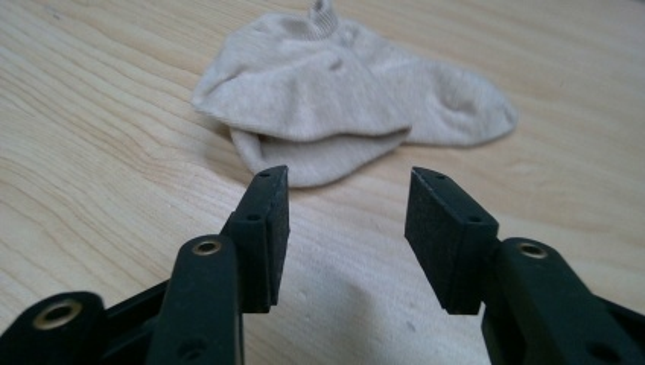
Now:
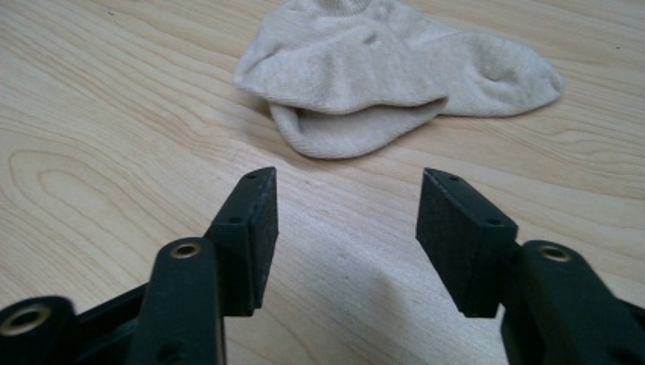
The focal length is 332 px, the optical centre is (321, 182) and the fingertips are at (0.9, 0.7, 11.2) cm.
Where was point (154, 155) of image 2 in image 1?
[100, 179]
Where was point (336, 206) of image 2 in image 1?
[298, 237]
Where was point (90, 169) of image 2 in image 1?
[22, 194]
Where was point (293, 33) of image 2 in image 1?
[257, 55]
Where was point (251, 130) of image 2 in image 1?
[211, 153]
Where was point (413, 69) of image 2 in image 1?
[377, 97]
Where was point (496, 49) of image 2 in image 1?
[456, 80]
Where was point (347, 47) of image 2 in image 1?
[312, 73]
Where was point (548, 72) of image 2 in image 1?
[503, 104]
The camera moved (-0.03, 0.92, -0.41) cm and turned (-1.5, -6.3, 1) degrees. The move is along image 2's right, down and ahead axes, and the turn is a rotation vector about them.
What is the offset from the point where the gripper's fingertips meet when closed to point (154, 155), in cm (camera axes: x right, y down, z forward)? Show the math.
Match in image 1: (100, 179)
Lens distortion: small
With the camera's turn undone = (100, 179) rotated by (1.5, 6.3, -1) degrees = (149, 174)
Disparity in y = 174 - 155 = 19 px
Pixels from centre = 174 - 182 = -8 px
Depth = (focal length * move down - pixels from centre * move ahead) / disparity = (332 * 0.92 - (-8) * (-0.41)) / 19 = (305.44 - 3.28) / 19 = 302.16 / 19 = 15.9 cm
Right of the camera = (x - centre x) * depth / focal length = (154 - 321) * 15.9 / 332 = -8.0 cm
Down from the camera = (y - centre y) * depth / focal length = (155 - 182) * 15.9 / 332 = -1.3 cm
Offset = (right, down, depth) - fingertips = (-8.0, -1.3, 15.9) - (0.9, 0.7, 11.2) = (-8.9, -2.0, 4.7) cm
Between the fingers? no
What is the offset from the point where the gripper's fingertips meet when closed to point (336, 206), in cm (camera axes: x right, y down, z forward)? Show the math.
Match in image 1: (298, 237)
Lens distortion: small
With the camera's turn undone = (298, 237) rotated by (1.5, 6.3, -1) degrees = (335, 228)
Disparity in y = 228 - 206 = 22 px
Pixels from centre = 228 - 182 = 46 px
Depth = (focal length * move down - pixels from centre * move ahead) / disparity = (332 * 0.92 - 46 * (-0.41)) / 22 = (305.44 - (-18.86)) / 22 = 324.3 / 22 = 14.7 cm
Right of the camera = (x - centre x) * depth / focal length = (336 - 321) * 14.7 / 332 = 0.7 cm
Down from the camera = (y - centre y) * depth / focal length = (206 - 182) * 14.7 / 332 = 1.1 cm
Offset = (right, down, depth) - fingertips = (0.7, 1.1, 14.7) - (0.9, 0.7, 11.2) = (-0.2, 0.4, 3.5) cm
Between the fingers? no
